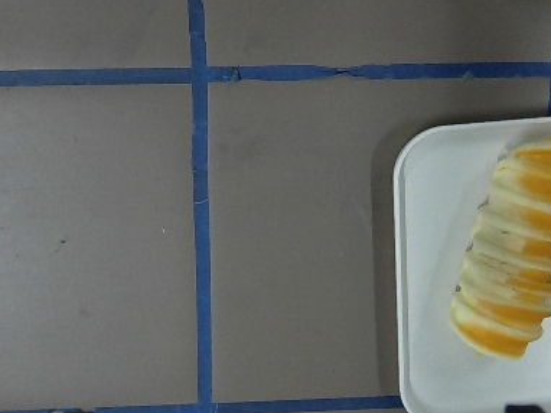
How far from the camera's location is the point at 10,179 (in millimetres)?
431

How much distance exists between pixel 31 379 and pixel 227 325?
0.144 metres

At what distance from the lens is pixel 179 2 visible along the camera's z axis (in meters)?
0.412

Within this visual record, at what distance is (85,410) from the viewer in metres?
0.480

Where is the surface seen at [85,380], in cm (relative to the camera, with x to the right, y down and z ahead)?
(-13.5, 12.3, 47.4)

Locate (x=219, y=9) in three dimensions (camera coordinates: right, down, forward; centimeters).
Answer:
(-3.5, -12.4, 41.5)

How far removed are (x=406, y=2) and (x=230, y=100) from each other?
0.420 ft

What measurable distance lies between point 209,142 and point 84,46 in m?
0.099

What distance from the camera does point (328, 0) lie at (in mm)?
421

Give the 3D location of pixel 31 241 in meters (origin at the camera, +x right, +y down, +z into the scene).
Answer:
(-0.164, 0.024, 0.443)

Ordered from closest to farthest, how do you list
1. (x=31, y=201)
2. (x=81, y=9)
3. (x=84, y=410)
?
(x=81, y=9), (x=31, y=201), (x=84, y=410)

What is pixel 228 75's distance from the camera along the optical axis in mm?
427

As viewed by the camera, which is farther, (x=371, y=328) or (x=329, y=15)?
(x=371, y=328)

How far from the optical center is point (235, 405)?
491 millimetres

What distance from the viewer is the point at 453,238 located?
1.536 ft

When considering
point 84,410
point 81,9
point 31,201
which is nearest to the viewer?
point 81,9

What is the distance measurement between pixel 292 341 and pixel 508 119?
0.699ft

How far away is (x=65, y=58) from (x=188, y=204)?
0.122m

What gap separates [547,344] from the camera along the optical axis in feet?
1.631

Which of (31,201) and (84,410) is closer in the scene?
(31,201)

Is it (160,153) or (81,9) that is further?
(160,153)

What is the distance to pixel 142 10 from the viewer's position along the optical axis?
411mm

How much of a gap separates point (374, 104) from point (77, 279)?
0.232m
